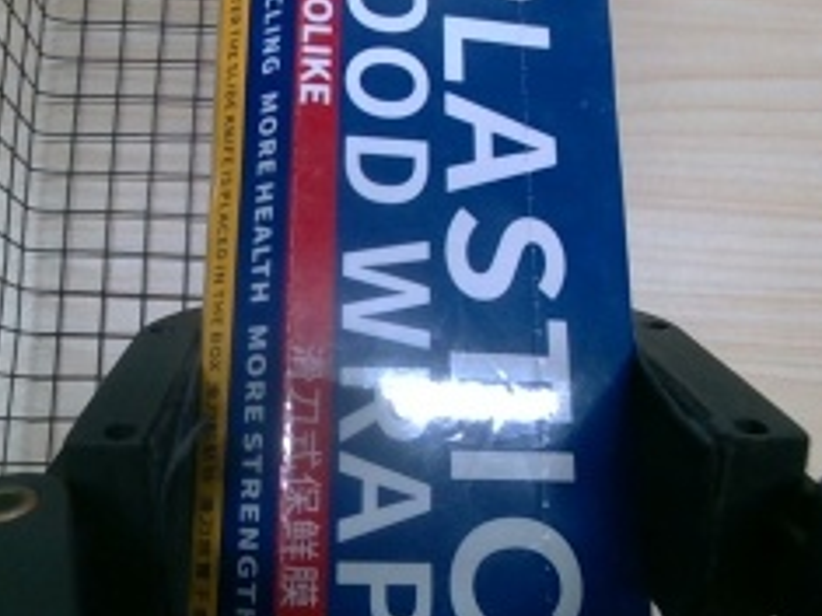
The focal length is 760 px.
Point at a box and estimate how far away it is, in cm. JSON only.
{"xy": [417, 603], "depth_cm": 7.8}
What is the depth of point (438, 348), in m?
0.09
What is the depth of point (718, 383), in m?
0.08
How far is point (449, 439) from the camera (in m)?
0.08
